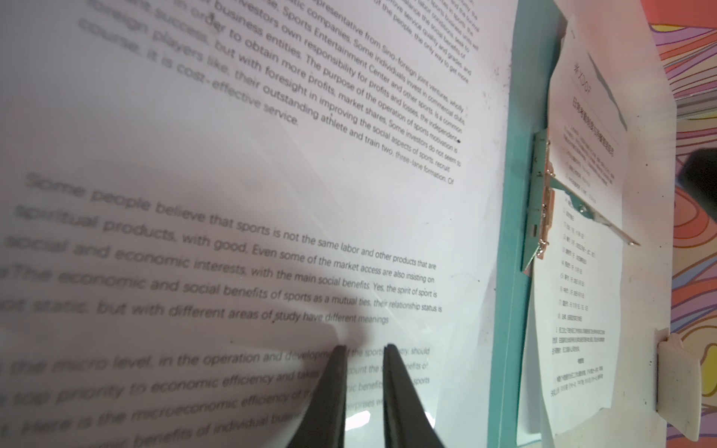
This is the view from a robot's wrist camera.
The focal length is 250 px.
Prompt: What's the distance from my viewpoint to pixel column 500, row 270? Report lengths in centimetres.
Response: 16cm.

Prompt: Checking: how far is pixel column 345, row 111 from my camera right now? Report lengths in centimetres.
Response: 10cm.

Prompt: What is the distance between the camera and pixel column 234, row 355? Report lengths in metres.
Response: 0.08m.

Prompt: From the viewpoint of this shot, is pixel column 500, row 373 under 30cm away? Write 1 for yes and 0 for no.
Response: 1

